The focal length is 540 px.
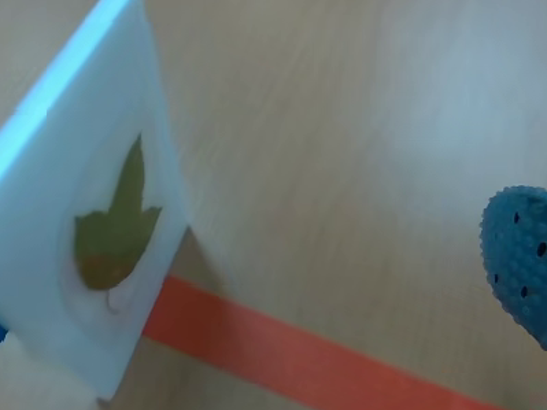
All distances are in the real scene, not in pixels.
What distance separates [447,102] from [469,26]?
1.79 inches

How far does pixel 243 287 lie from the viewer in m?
0.169

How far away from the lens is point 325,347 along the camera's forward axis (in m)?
0.162

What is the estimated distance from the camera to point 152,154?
0.431 ft

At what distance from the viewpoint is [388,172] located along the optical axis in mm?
195

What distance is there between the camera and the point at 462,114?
210mm

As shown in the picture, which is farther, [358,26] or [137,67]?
[358,26]

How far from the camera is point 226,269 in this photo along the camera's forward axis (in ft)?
0.564

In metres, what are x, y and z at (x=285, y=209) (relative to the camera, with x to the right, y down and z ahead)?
(0.004, 0.001, 0.184)

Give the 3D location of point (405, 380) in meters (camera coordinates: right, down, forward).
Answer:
(0.037, 0.050, 0.159)

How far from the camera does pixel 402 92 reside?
0.213 meters

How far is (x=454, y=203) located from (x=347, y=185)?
0.120 feet

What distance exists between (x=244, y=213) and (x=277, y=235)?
0.044ft

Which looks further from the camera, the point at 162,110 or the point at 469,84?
the point at 469,84

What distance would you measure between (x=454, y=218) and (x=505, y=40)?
0.094m

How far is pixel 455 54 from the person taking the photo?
22.6 centimetres

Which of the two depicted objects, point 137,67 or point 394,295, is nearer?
point 137,67

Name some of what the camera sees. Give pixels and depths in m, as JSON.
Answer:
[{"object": "card", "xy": [78, 209], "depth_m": 0.102}]
